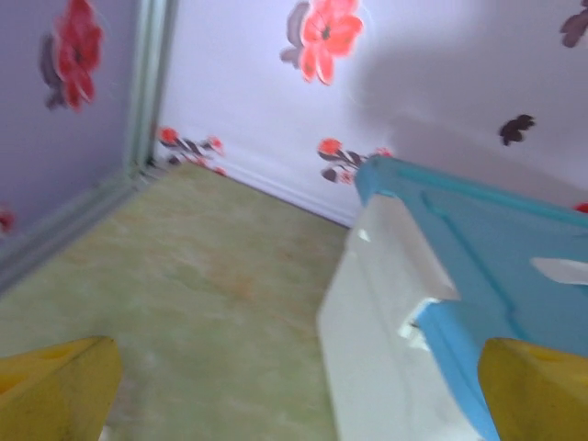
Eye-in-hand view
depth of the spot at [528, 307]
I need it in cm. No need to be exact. Approx. 20 cm.
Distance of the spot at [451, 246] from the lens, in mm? Approx. 224 mm.
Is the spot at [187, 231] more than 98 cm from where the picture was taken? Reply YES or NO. NO.
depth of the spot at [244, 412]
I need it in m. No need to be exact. Approx. 0.28 m.
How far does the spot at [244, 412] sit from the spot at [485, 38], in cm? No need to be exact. Approx. 46 cm.
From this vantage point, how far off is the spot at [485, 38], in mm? Approx. 408 mm.
